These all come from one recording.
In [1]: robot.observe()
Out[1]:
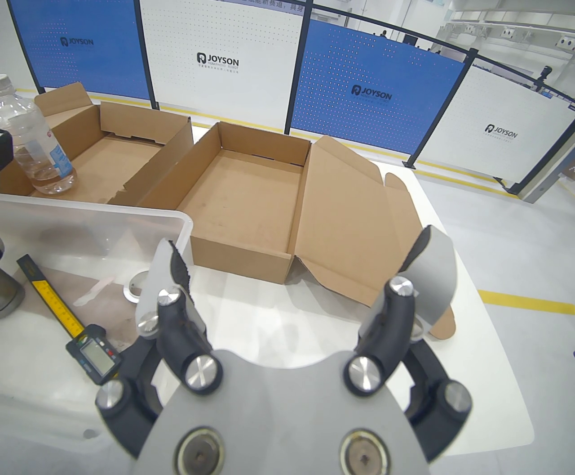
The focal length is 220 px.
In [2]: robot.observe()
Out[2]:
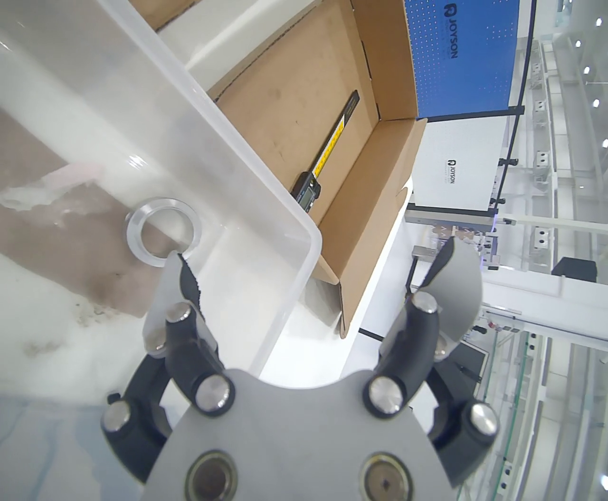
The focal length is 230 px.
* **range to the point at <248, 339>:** 0.3m
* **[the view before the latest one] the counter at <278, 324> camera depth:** 0.3m
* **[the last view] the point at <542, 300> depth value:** 3.1m
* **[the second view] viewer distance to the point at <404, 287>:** 4.0m
